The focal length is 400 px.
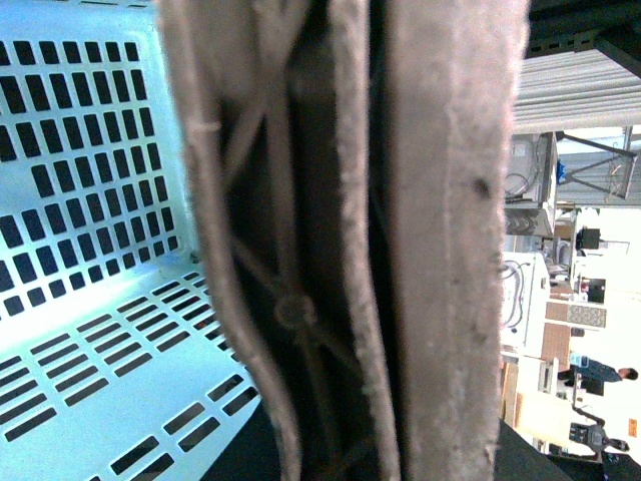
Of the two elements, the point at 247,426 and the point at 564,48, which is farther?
the point at 564,48

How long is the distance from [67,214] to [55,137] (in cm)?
2.5

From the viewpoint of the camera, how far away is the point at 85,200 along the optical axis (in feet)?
0.434

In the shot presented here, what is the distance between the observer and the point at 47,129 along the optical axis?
0.119 metres

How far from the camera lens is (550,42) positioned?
61.5 cm

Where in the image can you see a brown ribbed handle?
[441, 252]

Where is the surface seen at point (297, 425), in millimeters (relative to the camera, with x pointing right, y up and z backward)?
(-3, -28, -62)

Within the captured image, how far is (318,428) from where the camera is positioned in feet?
0.206

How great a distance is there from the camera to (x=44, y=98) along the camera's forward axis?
11.6 centimetres

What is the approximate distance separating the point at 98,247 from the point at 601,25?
71.6cm

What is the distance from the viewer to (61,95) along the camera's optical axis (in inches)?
4.67

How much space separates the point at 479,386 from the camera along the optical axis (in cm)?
5.4

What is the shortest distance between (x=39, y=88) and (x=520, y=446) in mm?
146

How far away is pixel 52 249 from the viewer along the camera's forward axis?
0.425 feet

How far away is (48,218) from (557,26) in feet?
2.372

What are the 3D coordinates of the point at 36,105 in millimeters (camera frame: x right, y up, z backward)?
(-83, 41, -116)
